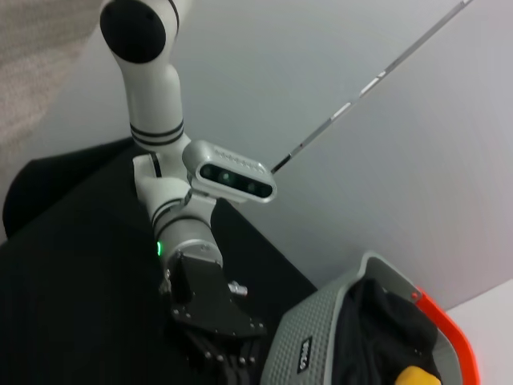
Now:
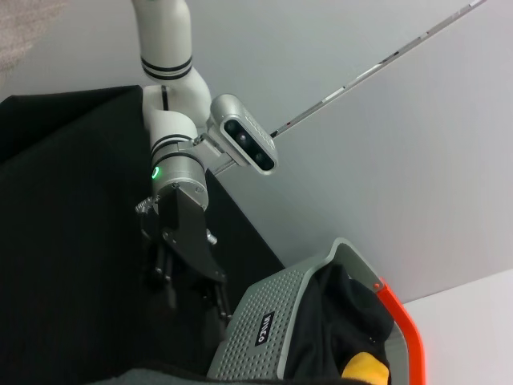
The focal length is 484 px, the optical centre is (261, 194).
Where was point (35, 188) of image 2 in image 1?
[61, 244]
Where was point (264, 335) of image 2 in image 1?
[305, 362]
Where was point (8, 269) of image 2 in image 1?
[43, 327]
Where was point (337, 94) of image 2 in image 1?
[345, 109]
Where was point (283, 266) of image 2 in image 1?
[314, 287]
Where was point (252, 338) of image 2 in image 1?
[294, 366]
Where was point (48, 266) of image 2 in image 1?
[81, 320]
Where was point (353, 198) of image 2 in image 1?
[376, 210]
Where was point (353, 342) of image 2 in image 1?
[399, 357]
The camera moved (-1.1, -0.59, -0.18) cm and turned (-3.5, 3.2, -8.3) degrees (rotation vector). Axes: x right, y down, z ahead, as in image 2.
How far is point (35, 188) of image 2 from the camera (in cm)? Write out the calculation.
Match in image 1: (61, 244)
Lens distortion: small
With the camera's turn undone = (61, 244) rotated by (3.5, -3.2, 8.3) degrees = (26, 183)
Parallax in x = 26 - 35 = -9 px, too small to triangulate
Estimated depth ≈ 61.4 cm
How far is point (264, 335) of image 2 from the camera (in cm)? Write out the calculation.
Match in image 1: (305, 362)
Lens distortion: small
With the camera's turn undone = (305, 362) rotated by (3.5, -3.2, 8.3) degrees = (255, 332)
Parallax in x = 255 - 264 = -9 px, too small to triangulate
Estimated depth ≈ 64.5 cm
